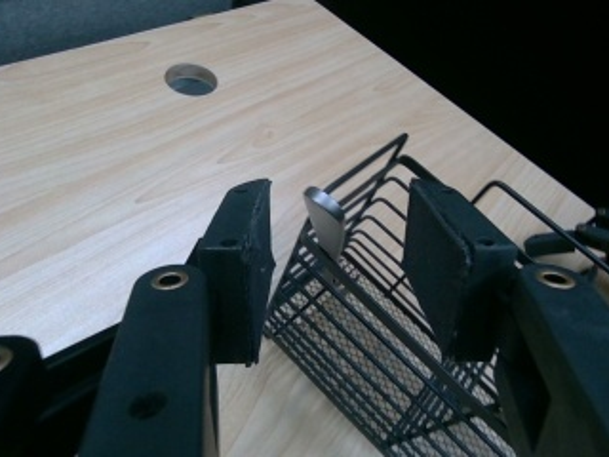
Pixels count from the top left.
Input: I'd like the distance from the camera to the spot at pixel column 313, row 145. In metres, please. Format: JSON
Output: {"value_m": 0.391}
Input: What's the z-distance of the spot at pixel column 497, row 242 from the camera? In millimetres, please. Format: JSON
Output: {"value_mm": 80}
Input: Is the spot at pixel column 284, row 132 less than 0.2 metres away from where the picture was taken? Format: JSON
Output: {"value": false}
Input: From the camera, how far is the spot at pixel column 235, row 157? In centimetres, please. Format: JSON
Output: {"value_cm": 35.9}
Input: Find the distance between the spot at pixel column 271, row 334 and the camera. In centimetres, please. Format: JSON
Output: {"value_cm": 27.1}
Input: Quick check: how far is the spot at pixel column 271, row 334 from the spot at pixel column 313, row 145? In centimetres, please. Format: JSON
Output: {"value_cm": 19.2}
